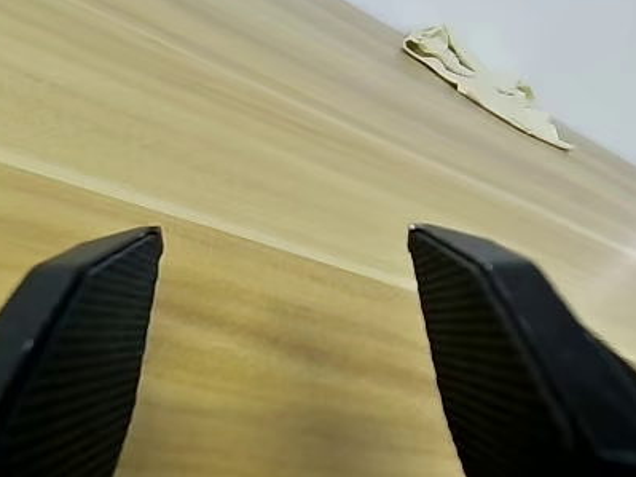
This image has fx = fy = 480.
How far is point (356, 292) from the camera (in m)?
0.17
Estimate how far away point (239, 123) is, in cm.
22.4
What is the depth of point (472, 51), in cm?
65.4
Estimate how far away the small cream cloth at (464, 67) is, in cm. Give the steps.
True size ≈ 21.0 cm
Edges: (414, 32), (557, 133)
Size in the image = √((557 - 414)² + (133 - 32)²) = 175 px
Depth = focal length · true size / size in the image = 480 · 21.0 / 175 = 57.6 cm
